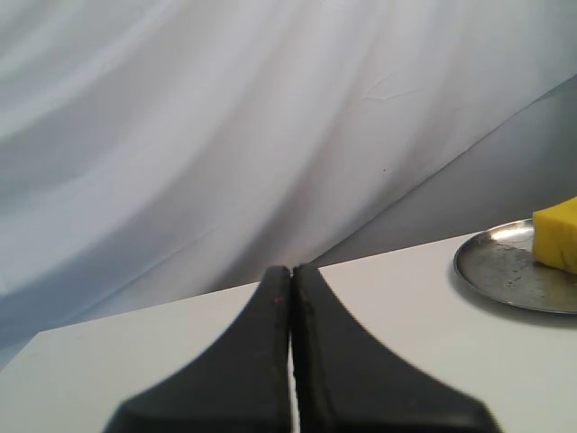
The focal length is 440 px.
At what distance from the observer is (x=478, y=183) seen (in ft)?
2.375

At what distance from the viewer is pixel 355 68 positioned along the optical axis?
25.47 inches

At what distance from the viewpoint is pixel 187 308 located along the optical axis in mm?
554

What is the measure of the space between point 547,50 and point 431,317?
48.2 cm

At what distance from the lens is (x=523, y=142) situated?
2.296 ft

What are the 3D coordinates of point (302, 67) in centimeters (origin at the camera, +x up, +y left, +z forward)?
(18.6, -2.3, 64.1)

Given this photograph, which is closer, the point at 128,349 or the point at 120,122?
the point at 128,349

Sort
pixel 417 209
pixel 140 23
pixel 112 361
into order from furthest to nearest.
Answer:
pixel 417 209, pixel 140 23, pixel 112 361

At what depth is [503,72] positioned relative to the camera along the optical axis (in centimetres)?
66.0

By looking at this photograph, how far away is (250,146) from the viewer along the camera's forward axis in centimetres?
67.0

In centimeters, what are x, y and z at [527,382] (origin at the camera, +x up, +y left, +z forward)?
(-11.7, -15.3, 28.4)

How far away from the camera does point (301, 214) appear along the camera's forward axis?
72.0cm

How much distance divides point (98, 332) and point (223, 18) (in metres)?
0.442

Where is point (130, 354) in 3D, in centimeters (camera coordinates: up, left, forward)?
(-17.1, 17.0, 48.7)

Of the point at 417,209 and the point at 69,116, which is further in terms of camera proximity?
the point at 417,209

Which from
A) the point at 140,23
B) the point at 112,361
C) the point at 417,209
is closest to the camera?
the point at 112,361

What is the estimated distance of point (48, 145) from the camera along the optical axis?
2.081 feet

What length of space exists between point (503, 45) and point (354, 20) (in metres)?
0.220

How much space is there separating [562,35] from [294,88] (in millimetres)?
391

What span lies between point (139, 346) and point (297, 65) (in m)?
0.423

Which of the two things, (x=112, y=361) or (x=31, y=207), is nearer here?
(x=112, y=361)

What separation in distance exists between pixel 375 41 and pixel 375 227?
0.296 meters

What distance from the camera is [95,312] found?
2.376 ft
